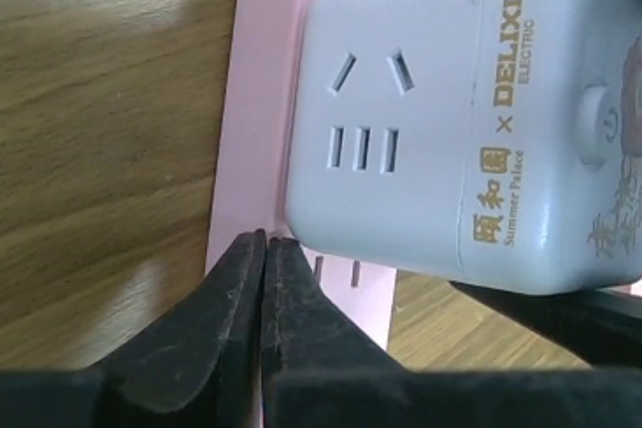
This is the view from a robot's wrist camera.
(1) Were the plug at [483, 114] exchanged with an item placed at the very middle of the picture, in which direction, right or left, would the item be carried?
Solution: right
(2) Because of the plug, which side of the frame is the safe lane, left or right?
Solution: left
